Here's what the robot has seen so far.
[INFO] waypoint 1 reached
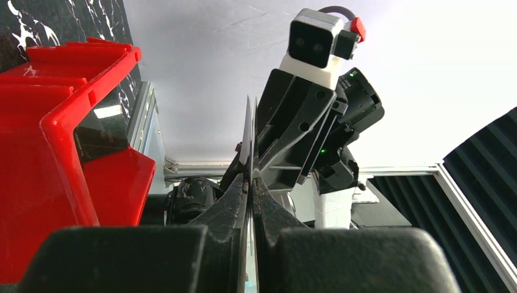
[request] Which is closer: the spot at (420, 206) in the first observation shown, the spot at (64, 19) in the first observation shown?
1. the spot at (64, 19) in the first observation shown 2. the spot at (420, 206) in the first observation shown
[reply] 1.
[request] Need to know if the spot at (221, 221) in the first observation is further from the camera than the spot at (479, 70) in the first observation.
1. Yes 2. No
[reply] 2.
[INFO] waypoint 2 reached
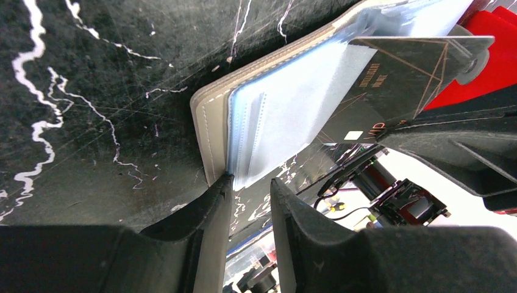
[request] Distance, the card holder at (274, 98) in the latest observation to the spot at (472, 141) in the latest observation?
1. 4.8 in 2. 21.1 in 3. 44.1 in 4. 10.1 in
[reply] 1.
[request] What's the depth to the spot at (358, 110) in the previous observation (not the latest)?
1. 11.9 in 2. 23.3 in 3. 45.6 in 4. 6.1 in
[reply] 1.
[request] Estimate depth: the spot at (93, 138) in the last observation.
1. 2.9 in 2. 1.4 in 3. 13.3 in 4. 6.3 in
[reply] 1.
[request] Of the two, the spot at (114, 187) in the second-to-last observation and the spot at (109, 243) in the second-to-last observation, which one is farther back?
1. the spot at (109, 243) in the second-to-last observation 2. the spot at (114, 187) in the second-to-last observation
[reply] 2.
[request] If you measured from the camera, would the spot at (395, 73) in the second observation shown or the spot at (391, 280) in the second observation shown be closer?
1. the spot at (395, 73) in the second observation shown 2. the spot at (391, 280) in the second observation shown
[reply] 2.
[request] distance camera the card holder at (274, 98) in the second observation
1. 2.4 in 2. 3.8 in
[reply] 2.
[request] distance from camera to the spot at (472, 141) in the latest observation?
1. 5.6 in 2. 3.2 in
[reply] 1.
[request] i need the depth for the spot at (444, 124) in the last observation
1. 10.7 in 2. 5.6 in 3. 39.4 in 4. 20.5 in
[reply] 2.
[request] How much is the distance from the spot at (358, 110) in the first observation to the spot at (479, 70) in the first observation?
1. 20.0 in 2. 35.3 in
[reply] 1.
